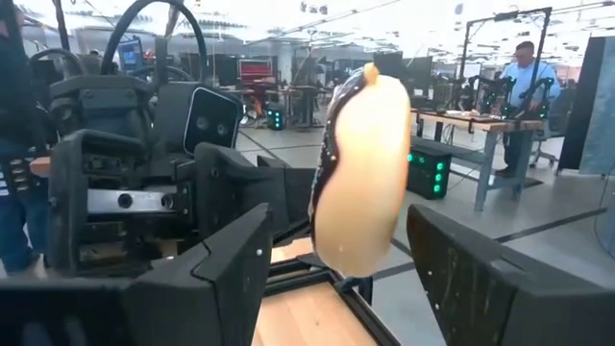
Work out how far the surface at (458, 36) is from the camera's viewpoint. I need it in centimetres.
445.8 cm
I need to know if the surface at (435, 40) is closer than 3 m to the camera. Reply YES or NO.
NO
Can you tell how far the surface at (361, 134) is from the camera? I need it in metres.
0.099 m
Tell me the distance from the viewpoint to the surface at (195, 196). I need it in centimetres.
16.4 cm
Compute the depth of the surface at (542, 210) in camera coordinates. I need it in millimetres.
2918 mm
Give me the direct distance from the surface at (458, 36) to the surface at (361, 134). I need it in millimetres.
5252 mm
